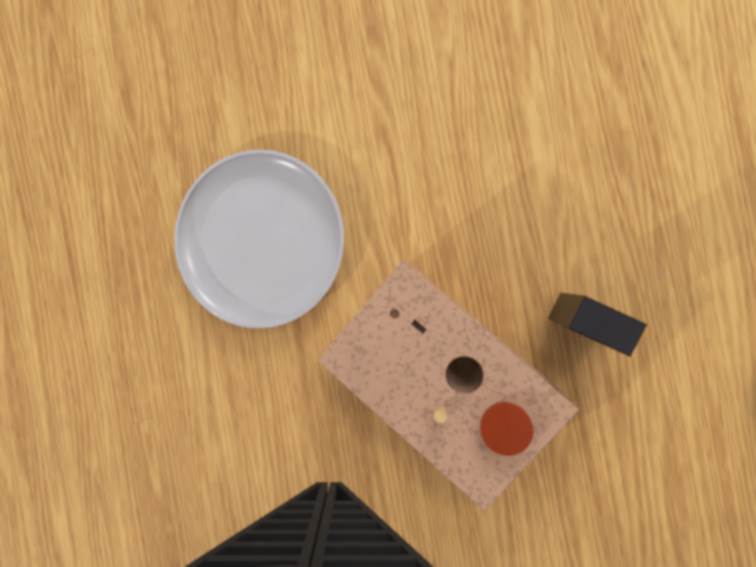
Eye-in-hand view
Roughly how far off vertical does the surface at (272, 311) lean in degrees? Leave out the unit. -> 69
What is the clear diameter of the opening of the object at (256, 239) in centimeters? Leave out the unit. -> 15
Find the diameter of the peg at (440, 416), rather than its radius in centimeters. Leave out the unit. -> 1
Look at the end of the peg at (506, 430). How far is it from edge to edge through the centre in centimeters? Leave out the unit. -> 4
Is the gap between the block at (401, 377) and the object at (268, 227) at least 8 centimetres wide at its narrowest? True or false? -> false
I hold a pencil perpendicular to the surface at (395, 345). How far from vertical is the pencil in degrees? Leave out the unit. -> 0
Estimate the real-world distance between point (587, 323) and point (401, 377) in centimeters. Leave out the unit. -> 14
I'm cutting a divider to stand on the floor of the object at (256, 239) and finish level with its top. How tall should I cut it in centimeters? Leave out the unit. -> 1
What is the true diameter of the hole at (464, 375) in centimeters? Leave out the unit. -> 3
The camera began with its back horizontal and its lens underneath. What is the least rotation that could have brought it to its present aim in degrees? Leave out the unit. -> 9
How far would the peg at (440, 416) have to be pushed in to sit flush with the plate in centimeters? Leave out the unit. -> 1
